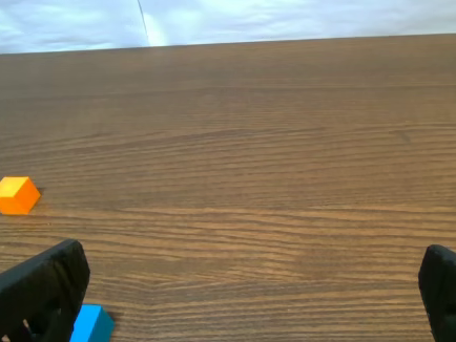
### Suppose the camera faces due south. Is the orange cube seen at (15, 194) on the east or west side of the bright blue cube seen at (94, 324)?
east

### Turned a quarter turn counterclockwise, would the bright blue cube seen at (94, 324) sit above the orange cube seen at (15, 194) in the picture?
yes

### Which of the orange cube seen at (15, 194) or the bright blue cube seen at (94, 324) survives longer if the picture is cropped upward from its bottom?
the orange cube

